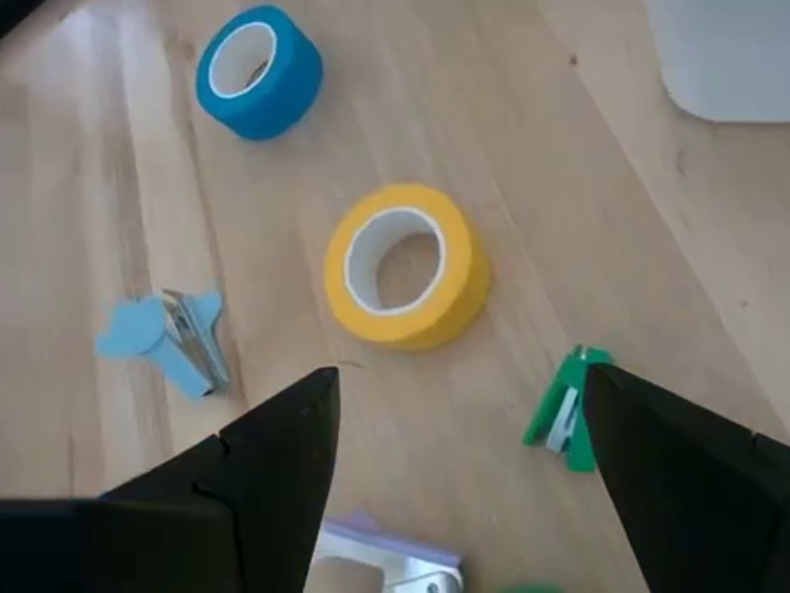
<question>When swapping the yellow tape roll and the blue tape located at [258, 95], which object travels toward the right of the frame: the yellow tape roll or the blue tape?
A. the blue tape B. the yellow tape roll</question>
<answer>A.</answer>
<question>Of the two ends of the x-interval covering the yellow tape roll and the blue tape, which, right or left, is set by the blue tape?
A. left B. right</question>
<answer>A.</answer>
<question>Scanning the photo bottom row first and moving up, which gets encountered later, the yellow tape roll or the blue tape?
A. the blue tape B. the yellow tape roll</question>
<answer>A.</answer>
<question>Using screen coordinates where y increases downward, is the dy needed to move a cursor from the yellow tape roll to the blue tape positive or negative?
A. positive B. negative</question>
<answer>B.</answer>
